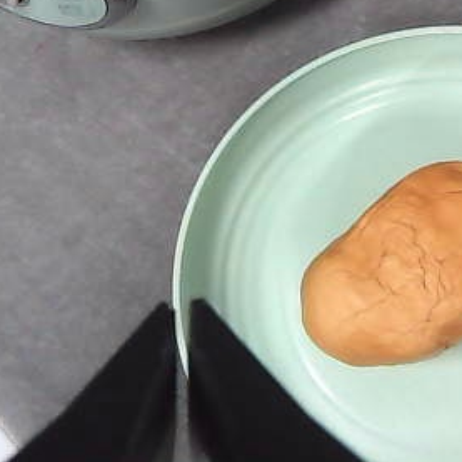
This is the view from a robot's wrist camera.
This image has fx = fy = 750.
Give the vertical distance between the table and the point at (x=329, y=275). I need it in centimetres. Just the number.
4.6
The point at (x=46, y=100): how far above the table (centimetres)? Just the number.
0.0
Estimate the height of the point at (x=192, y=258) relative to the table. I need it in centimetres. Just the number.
2.2
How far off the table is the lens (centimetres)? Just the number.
31.2
